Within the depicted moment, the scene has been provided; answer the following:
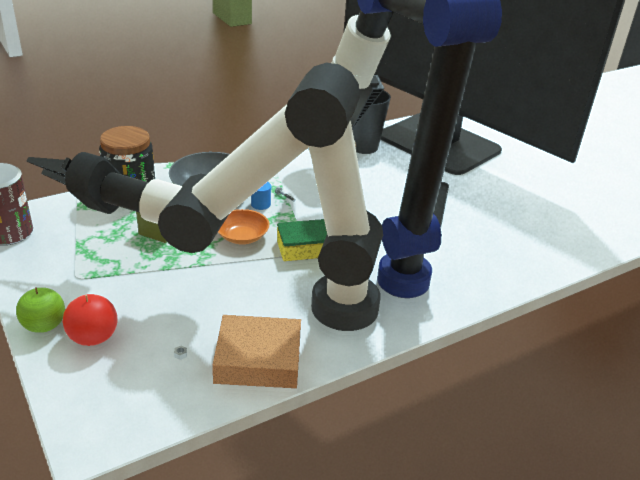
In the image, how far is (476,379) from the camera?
204.8cm

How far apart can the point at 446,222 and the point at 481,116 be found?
0.262m

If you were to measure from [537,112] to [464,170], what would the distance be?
175mm

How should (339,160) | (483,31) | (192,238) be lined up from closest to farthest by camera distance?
1. (483,31)
2. (339,160)
3. (192,238)

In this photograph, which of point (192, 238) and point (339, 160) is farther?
point (192, 238)

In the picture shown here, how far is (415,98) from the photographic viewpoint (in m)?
3.629

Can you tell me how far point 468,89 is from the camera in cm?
135.8

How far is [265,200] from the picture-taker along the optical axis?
121.4cm

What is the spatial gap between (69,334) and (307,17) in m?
3.979

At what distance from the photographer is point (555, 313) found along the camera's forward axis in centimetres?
230.8

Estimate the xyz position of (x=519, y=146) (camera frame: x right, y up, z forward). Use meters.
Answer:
(0.419, 0.196, 1.480)

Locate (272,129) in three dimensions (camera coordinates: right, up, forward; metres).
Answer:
(-0.057, 0.134, 0.853)

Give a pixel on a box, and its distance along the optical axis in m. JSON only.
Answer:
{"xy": [257, 351], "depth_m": 0.900}

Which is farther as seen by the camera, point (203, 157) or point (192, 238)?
point (203, 157)

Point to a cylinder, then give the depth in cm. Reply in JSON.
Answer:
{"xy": [262, 197], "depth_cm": 120.8}

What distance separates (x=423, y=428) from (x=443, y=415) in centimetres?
7.7

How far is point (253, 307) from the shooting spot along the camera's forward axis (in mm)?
1019

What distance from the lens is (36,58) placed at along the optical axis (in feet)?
12.345

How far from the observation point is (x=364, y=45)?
42.54 inches
